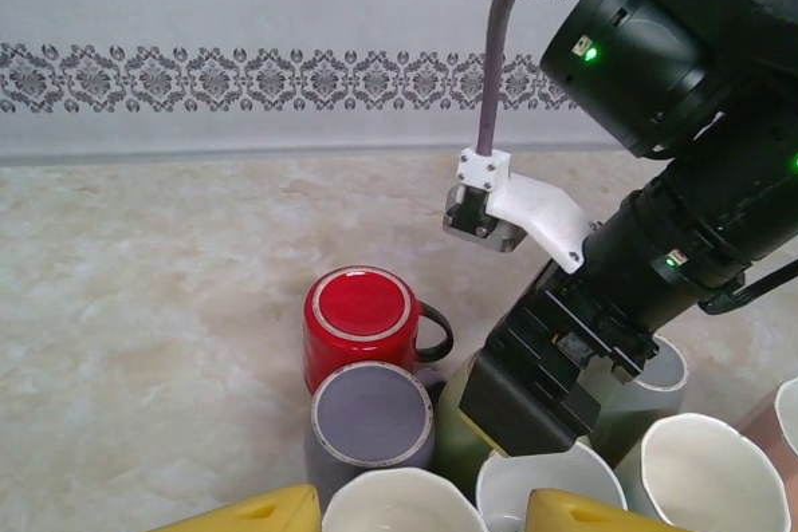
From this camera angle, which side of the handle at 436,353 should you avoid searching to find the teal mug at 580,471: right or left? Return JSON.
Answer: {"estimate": "left"}
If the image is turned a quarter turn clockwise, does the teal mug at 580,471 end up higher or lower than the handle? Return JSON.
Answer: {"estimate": "lower"}
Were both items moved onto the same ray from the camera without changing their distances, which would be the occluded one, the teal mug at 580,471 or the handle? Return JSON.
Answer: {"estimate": "the handle"}
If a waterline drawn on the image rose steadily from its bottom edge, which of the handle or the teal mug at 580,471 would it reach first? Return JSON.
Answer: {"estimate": "the teal mug"}
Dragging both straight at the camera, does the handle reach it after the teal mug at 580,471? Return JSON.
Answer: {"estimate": "yes"}
